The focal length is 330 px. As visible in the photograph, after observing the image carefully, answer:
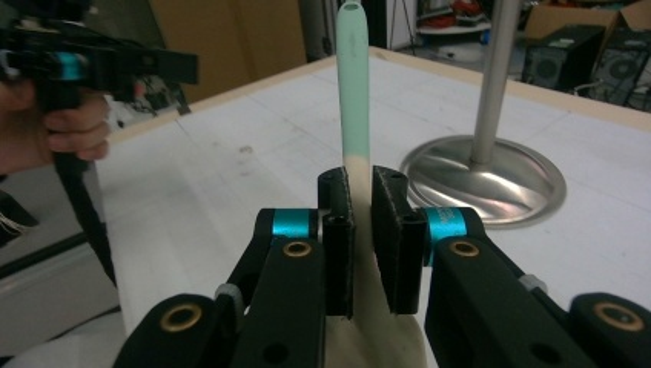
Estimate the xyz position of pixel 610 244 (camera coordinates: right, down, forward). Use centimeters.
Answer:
(21.0, 4.4, 24.3)

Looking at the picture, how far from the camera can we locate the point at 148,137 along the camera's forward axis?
491mm

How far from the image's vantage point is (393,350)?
10.6cm

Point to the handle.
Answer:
(353,85)

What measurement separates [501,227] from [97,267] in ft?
4.394

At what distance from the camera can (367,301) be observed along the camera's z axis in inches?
4.08

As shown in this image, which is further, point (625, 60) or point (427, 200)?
point (625, 60)

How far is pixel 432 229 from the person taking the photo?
0.267ft

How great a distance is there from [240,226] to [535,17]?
2.792 meters

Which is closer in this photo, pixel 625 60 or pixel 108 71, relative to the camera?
pixel 108 71

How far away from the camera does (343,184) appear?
0.098 meters

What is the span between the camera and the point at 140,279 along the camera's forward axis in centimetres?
27.2

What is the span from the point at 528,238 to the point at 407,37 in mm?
2607

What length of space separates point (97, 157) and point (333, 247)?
29.9 cm

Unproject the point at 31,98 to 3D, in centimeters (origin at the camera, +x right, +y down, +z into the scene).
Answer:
(-20.9, -6.1, 23.6)

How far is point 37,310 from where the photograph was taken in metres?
1.062

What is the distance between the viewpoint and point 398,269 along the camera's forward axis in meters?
0.079

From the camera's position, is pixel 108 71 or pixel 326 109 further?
pixel 326 109
